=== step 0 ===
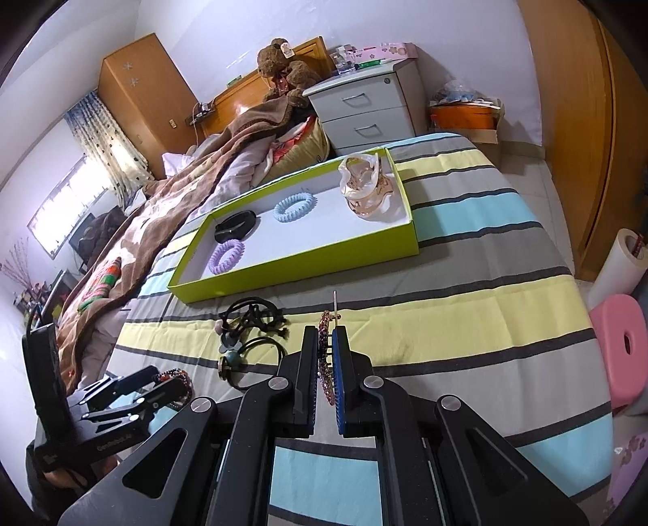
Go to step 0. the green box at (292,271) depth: 21.3 cm.
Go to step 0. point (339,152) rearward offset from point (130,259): 27.7 cm.
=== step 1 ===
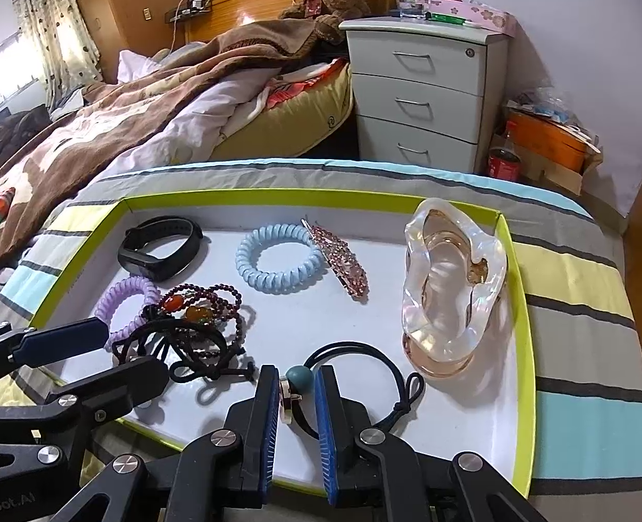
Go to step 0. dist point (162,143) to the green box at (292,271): 226.1 cm.
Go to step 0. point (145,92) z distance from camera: 132.3 cm.
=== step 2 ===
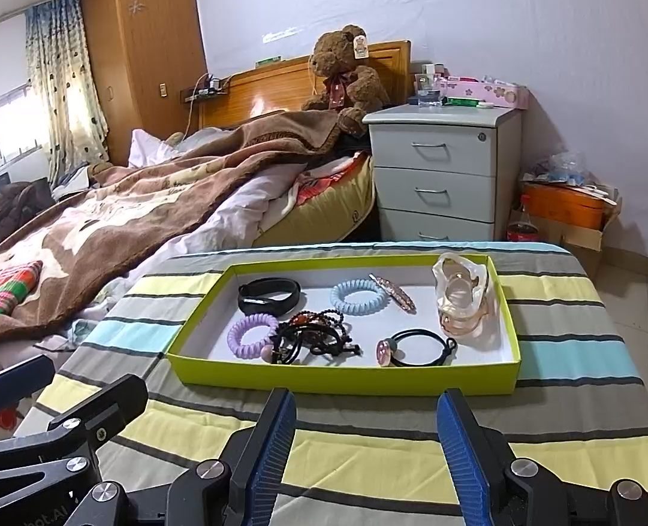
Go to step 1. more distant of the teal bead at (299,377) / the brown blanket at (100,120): The brown blanket.
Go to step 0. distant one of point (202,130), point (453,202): Point (202,130).
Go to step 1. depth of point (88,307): 18.8 cm.
